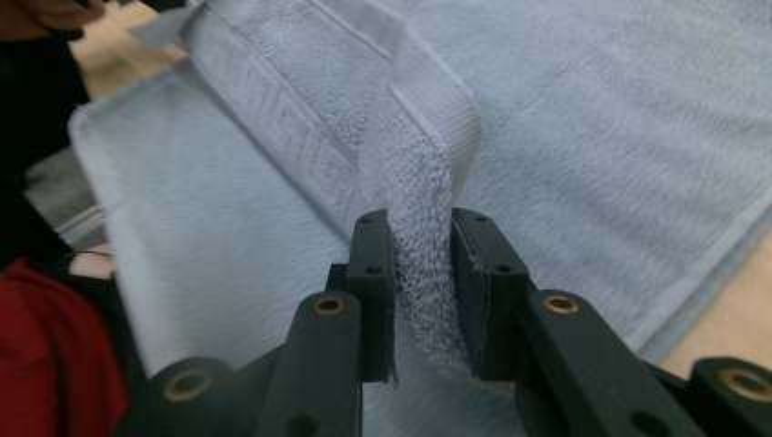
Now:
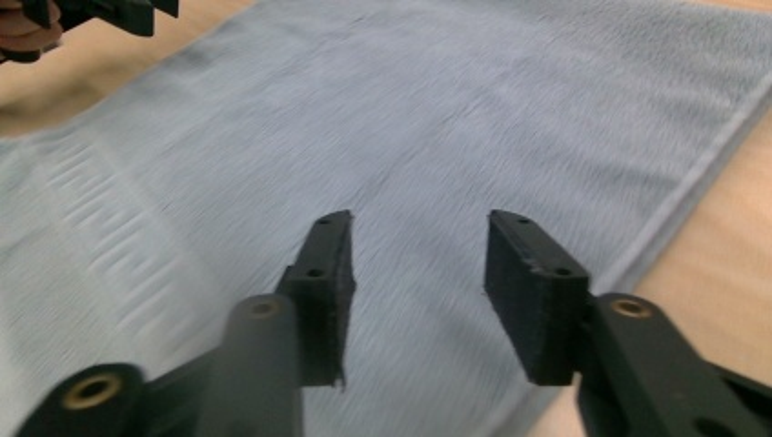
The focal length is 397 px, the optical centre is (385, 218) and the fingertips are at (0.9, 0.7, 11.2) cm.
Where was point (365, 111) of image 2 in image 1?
[473, 63]
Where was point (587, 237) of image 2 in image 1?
[722, 178]
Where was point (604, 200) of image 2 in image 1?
[735, 147]
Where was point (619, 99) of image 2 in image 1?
[741, 59]
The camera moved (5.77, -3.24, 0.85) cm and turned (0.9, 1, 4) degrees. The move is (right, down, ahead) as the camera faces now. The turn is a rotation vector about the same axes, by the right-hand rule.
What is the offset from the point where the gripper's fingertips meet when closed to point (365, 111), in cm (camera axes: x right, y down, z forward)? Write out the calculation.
Match in image 1: (473, 63)
Lens distortion: small
Corrected for the turn = (473, 63) rotated by (-0.9, -1, -4) degrees = (455, 65)
Disparity in x = 455 - 365 = 90 px
Pixels from centre = 455 - 385 = 70 px
Depth = (focal length · move right - pixels from centre · move ahead) / disparity = (397 · 5.77 - 70 · 0.85) / 90 = (2290.69 - 59.5) / 90 = 2231.19 / 90 = 24.8 cm
Right of the camera = (x - centre x) · depth / focal length = (365 - 385) · 24.8 / 397 = -1.2 cm
Down from the camera = (y - centre y) · depth / focal length = (111 - 218) · 24.8 / 397 = -6.7 cm
Offset = (right, down, depth) - fingertips = (-1.2, -6.7, 24.8) - (0.9, 0.7, 11.2) = (-2.1, -7.4, 13.6) cm
Between the fingers? no
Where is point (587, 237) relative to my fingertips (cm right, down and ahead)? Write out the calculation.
Match in image 1: (722, 178)
Lens distortion: small
Corrected for the turn = (722, 178) rotated by (-0.9, -1, -4) degrees = (706, 162)
Disparity in x = 706 - 587 = 119 px
Pixels from centre = 706 - 385 = 321 px
Depth = (focal length · move right - pixels from centre · move ahead) / disparity = (397 · 5.77 - 321 · 0.85) / 119 = (2290.69 - 272.85) / 119 = 2017.84 / 119 = 17.0 cm
Right of the camera = (x - centre x) · depth / focal length = (587 - 385) · 17.0 / 397 = 8.6 cm
Down from the camera = (y - centre y) · depth / focal length = (237 - 218) · 17.0 / 397 = 0.8 cm
Offset = (right, down, depth) - fingertips = (8.6, 0.8, 17.0) - (0.9, 0.7, 11.2) = (7.7, 0.1, 5.8) cm
Between the fingers? no
